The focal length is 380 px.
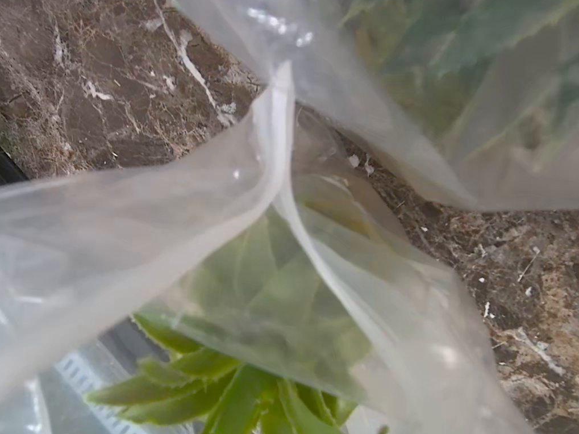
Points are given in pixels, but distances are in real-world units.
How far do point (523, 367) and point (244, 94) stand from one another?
0.276 m

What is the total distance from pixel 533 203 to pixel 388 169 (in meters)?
0.093

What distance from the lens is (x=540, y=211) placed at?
27.7 centimetres

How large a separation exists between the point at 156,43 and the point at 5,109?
0.550ft

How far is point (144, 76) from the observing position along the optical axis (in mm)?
312

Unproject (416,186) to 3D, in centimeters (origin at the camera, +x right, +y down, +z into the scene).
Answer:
(8.7, -1.8, 28.7)

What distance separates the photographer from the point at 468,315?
0.943ft

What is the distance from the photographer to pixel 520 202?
277 millimetres

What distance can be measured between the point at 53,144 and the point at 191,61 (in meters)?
0.152

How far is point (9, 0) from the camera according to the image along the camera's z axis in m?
0.326

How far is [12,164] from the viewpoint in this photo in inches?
13.69

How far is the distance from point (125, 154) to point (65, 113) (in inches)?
2.69

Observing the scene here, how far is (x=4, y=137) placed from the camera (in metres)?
0.345

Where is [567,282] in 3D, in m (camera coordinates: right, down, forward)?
(0.183, 0.043, 0.278)

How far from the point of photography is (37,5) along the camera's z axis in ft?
1.056

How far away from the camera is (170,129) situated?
31.3 cm

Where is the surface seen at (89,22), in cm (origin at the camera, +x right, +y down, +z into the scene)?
(-16.7, -14.9, 31.5)

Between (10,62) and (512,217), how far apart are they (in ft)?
1.400
